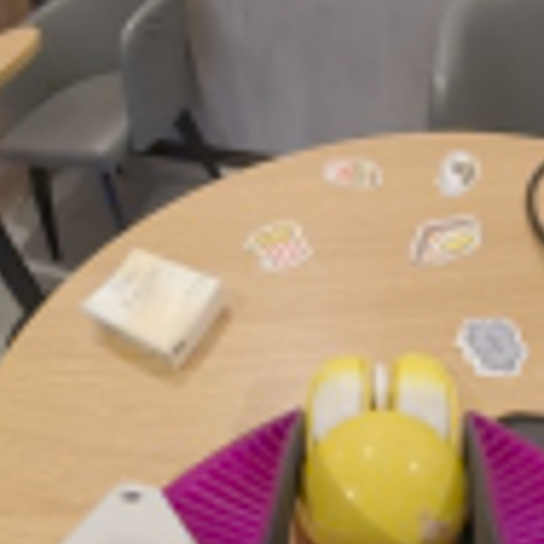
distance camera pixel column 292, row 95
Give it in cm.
Around 144.6 cm.
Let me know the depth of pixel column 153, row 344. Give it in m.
Its depth is about 0.240 m.
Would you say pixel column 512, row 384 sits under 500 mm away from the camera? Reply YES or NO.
YES
